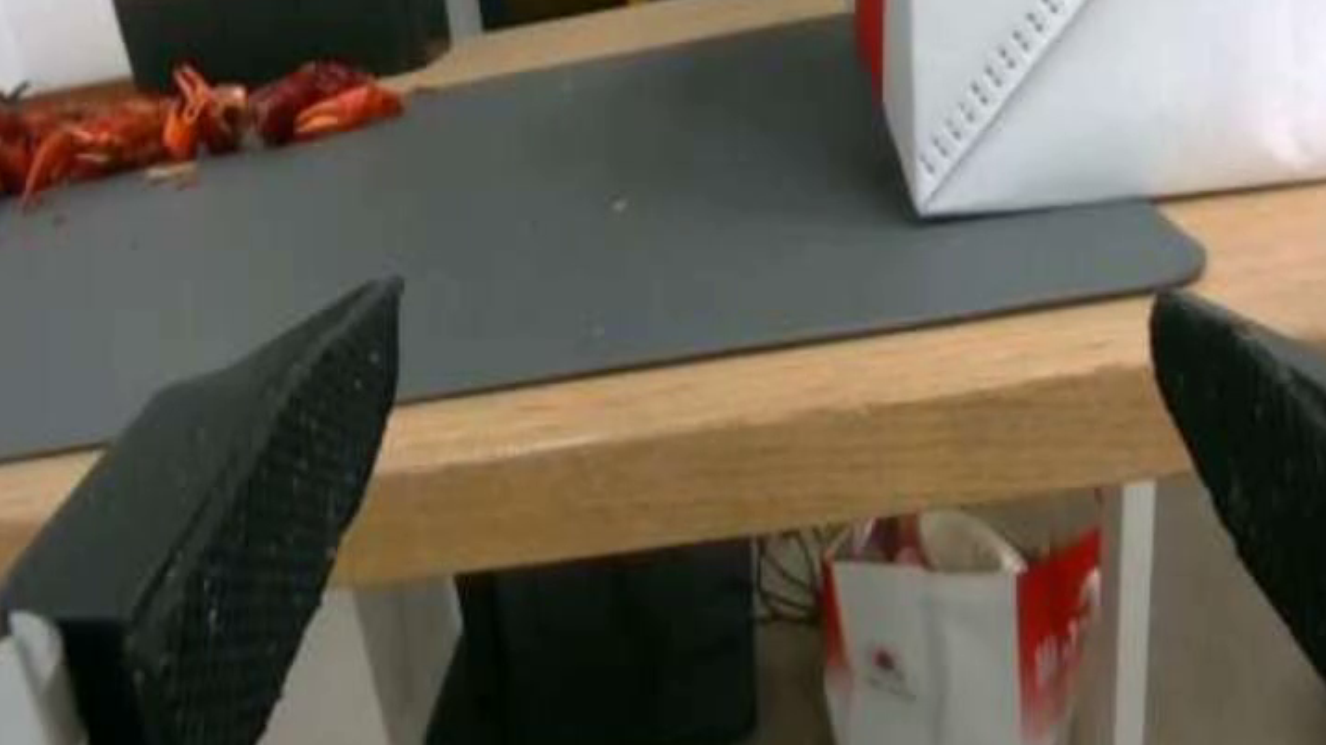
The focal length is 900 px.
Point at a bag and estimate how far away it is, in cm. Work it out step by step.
Location: (950, 651)
Edge pixels: (826, 673), (1069, 707)
Size in the image = √((1069 − 826)² + (707 − 673)²) = 245 px
True size ≈ 26.0 cm
Depth = focal length × true size ÷ size in the image = 900 × 26.0 ÷ 245 = 95.5 cm
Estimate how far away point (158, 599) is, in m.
0.07
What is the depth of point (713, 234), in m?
0.31
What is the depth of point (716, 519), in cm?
23.0
